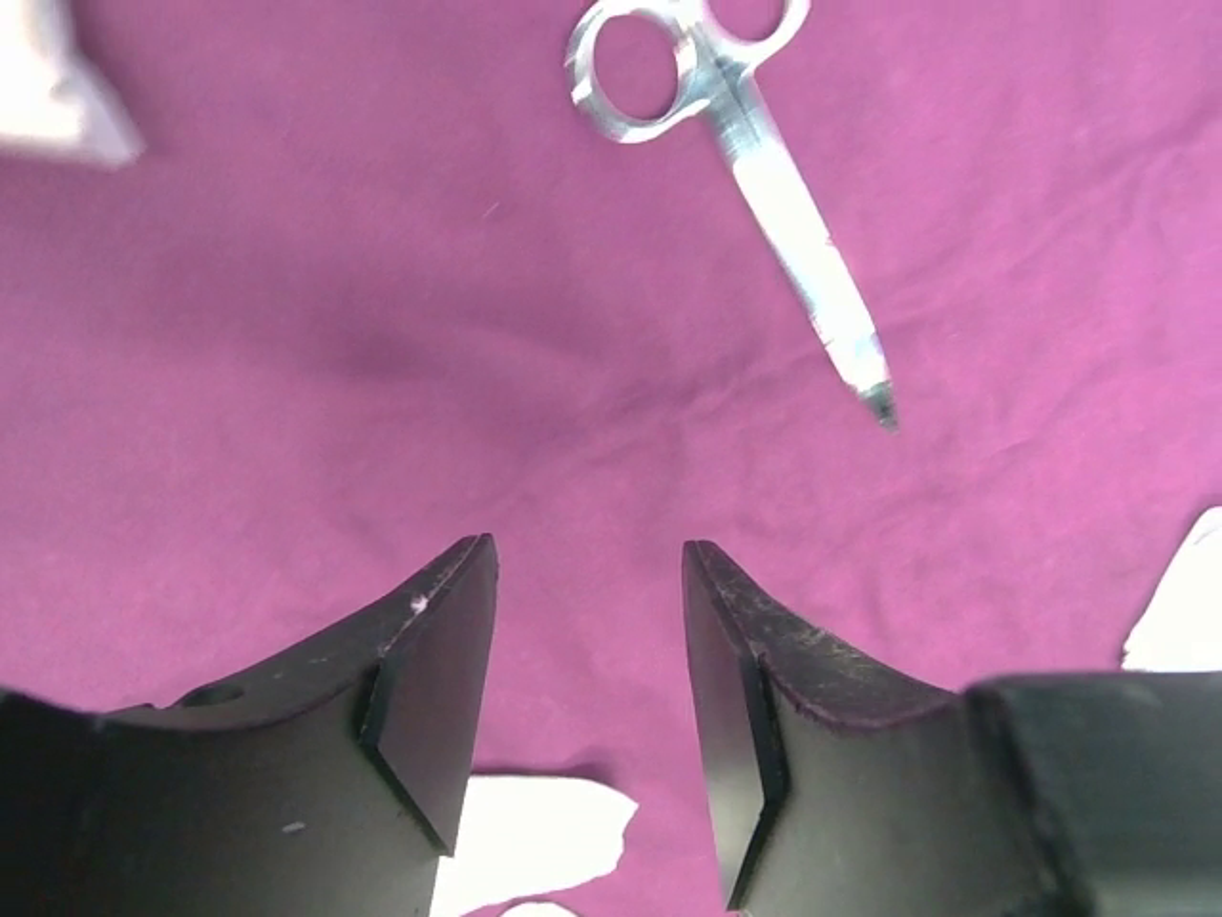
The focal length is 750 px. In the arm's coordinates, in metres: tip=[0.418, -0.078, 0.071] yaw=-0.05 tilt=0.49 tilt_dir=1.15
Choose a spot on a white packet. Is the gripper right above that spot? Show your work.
White packet: at (62, 113)
Spot straight below the gripper: (556, 451)
Error right in the picture ≈ -0.088 m
Error up in the picture ≈ 0.080 m
Picture right, in the arm's axes = (cos(yaw), sin(yaw)) = (cos(-0.05), sin(-0.05)) = (0.999, -0.050)
Picture up, in the arm's axes = (-sin(yaw), cos(yaw)) = (0.050, 0.999)
Move = error right × picture right + error up × picture up = -0.088 × (0.999, -0.050) + 0.080 × (0.050, 0.999) = (-0.084, 0.084) m
New position = tip + move = (0.418, -0.078) + (-0.084, 0.084) = (0.334, 0.006) m
Length of the move = √((-0.084)² + 0.084²) = 0.119 m
Lined up (within 0.02 m)? 0.119 ≥ 0.02, so no
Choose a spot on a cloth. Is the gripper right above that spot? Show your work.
Cloth: at (384, 314)
Spot straight below the gripper: (556, 451)
Error right in the picture ≈ -0.039 m
Error up in the picture ≈ 0.038 m
Picture right, in the arm's axes = (cos(yaw), sin(yaw)) = (cos(-0.05), sin(-0.05)) = (0.999, -0.050)
Picture up, in the arm's axes = (-sin(yaw), cos(yaw)) = (0.050, 0.999)
Move = error right × picture right + error up × picture up = -0.039 × (0.999, -0.050) + 0.038 × (0.050, 0.999) = (-0.037, 0.040) m
New position = tip + move = (0.418, -0.078) + (-0.037, 0.040) = (0.381, -0.038) m
Length of the move = √((-0.037)² + 0.040²) = 0.054 m
Lined up (within 0.02 m)? 0.054 ≥ 0.02, so no
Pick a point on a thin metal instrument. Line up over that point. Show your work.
Thin metal instrument: at (718, 90)
Spot straight below the gripper: (556, 451)
Error right in the picture ≈ 0.038 m
Error up in the picture ≈ 0.084 m
Picture right, in the arm's axes = (cos(yaw), sin(yaw)) = (cos(-0.05), sin(-0.05)) = (0.999, -0.050)
Picture up, in the arm's axes = (-sin(yaw), cos(yaw)) = (0.050, 0.999)
Move = error right × picture right + error up × picture up = 0.038 × (0.999, -0.050) + 0.084 × (0.050, 0.999) = (0.042, 0.082) m
New position = tip + move = (0.418, -0.078) + (0.042, 0.082) = (0.460, 0.004) m
Length of the move = √(0.042² + 0.082²) = 0.092 m
Lined up before moving (within 0.02 m)? 0.092 ≥ 0.02, so no
